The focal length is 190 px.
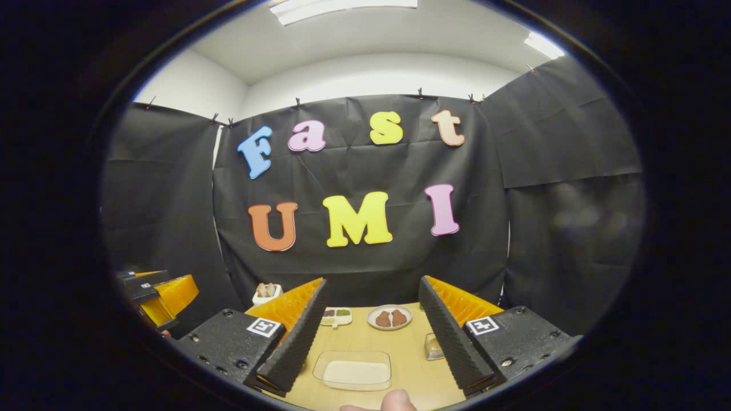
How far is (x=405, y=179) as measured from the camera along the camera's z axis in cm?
102.3

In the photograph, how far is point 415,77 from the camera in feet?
4.06

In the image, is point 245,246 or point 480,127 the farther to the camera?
point 480,127

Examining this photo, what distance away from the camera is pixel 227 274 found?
811 millimetres

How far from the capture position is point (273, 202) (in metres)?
0.95

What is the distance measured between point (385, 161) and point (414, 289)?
858mm

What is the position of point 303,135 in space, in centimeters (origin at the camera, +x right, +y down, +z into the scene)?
(-39.9, -51.6, 98.9)

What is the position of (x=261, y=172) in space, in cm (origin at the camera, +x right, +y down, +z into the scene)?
(-62.8, -24.6, 92.1)

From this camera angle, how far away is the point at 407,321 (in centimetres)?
63.8

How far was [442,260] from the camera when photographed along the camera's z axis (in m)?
0.96

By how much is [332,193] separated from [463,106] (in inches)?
48.03

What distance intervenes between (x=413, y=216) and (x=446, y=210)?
0.21 meters

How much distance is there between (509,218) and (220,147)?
1.90 m

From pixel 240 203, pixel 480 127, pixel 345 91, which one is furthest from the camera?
pixel 345 91

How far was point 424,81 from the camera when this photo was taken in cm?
121.8

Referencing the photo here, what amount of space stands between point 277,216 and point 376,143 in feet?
2.45

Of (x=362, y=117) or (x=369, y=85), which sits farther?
(x=369, y=85)

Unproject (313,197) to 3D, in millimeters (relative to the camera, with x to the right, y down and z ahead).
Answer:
(-308, -72, 998)

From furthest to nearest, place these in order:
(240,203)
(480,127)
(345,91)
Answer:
(345,91) > (480,127) > (240,203)

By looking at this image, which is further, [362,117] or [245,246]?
[362,117]

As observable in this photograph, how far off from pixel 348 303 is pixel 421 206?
772 millimetres

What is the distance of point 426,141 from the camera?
40.77 inches

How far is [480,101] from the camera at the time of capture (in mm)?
1003
